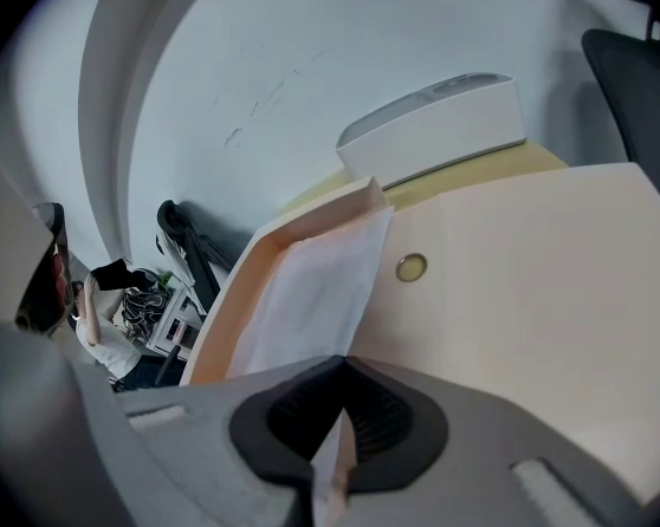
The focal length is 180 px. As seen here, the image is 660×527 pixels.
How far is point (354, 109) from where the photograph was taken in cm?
32.5

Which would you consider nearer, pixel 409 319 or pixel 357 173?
pixel 409 319

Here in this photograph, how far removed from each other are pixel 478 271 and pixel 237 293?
27.4 centimetres

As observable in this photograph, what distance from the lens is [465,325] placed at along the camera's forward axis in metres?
0.095

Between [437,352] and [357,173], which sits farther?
[357,173]

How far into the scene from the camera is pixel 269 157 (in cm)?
45.7

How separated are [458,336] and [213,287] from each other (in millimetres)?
720

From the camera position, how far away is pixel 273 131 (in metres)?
0.396

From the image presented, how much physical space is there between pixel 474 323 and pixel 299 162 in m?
0.515

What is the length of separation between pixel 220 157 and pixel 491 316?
27.43 inches

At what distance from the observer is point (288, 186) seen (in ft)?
1.718

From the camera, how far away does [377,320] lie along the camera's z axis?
0.139m

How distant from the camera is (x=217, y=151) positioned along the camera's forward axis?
1.506ft

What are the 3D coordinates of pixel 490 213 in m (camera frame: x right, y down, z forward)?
(0.139, -0.045, 0.119)

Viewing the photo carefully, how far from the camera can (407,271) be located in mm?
147

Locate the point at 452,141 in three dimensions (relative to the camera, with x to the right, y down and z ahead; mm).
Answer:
(154, -159, 173)

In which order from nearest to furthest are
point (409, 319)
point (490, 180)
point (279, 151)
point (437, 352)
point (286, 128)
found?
1. point (437, 352)
2. point (409, 319)
3. point (490, 180)
4. point (286, 128)
5. point (279, 151)

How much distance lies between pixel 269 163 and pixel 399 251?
18.96 inches

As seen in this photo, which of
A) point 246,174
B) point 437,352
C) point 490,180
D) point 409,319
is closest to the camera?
point 437,352

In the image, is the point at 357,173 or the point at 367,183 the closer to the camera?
the point at 367,183

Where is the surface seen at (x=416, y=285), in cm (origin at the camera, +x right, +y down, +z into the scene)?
(7.0, 1.8, 13.4)

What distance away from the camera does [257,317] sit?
23.1 centimetres

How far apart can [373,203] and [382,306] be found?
112 mm
